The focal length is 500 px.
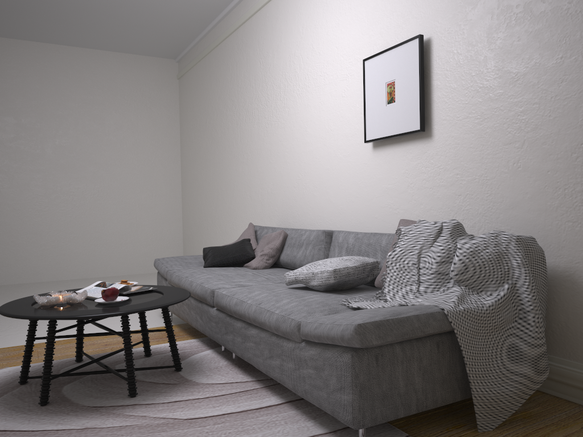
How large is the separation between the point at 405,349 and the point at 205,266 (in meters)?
2.29

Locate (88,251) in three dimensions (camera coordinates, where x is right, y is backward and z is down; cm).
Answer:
(-313, -707, 46)

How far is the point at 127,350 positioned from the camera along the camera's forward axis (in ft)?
8.01

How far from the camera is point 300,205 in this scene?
14.6 feet

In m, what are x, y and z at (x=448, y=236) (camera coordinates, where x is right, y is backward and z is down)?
(0.63, -2.32, 0.08)

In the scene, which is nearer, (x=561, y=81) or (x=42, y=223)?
(x=561, y=81)

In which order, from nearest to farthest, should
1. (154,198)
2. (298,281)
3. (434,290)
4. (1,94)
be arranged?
(434,290)
(298,281)
(1,94)
(154,198)

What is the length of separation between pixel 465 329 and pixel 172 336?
160 cm

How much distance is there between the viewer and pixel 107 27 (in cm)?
627

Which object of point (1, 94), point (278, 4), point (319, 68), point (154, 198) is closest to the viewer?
point (319, 68)

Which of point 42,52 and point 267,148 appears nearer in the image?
point 267,148

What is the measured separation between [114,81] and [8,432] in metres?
6.11

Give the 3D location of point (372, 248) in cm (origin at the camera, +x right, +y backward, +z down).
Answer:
(36, -300, 17)

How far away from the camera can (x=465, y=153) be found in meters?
2.80

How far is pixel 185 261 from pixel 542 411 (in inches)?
116

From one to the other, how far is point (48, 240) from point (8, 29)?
8.89 feet

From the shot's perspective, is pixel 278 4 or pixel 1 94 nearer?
pixel 278 4

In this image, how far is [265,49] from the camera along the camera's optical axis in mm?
4998

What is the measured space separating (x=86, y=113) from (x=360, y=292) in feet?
19.2

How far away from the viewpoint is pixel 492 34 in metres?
2.62

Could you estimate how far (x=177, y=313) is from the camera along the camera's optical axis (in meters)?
3.75

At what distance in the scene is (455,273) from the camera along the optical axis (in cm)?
217

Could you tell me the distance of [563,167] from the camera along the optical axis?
2297 millimetres
